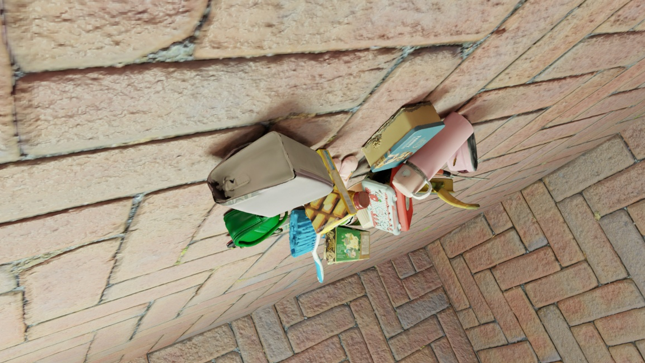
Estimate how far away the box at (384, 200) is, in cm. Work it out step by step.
Opposite edges: (381, 170), (397, 235)
Real size across the view ~ 15.6 cm
Size in pixels = sqrt((397 - 381)**2 + (235 - 170)**2) = 67 px
Focal length ~ 510 px
Distance from the camera = focal length * real size / size in pixels = 510 * 15.6 / 67 = 118.7 cm
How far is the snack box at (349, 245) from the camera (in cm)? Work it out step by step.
Opposite edges: (325, 245), (369, 245)
Real size across the view ~ 12.5 cm
Size in pixels = 369 - 325 = 44 px
Distance from the camera = focal length * real size / size in pixels = 510 * 12.5 / 44 = 144.9 cm
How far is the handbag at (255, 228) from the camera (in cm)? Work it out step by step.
Opposite edges: (223, 215), (286, 220)
Real size across the view ~ 13.7 cm
Size in pixels = sqrt((286 - 223)**2 + (220 - 215)**2) = 63 px
Distance from the camera = focal length * real size / size in pixels = 510 * 13.7 / 63 = 110.9 cm
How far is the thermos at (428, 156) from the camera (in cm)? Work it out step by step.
Opposite edges: (471, 124), (405, 196)
Real size across the view ~ 20.6 cm
Size in pixels = sqrt((471 - 405)**2 + (196 - 124)**2) = 98 px
Distance from the camera = focal length * real size / size in pixels = 510 * 20.6 / 98 = 107.2 cm
